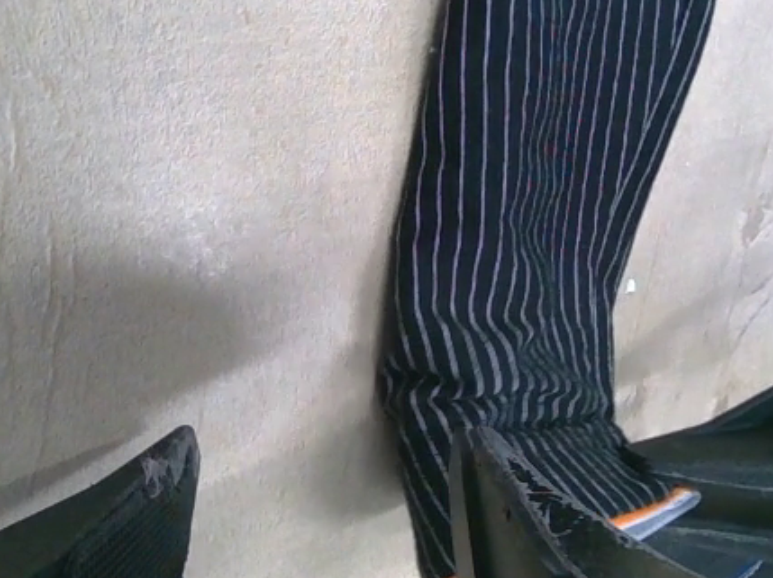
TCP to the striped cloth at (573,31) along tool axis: 101 mm.
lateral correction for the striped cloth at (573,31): Right.
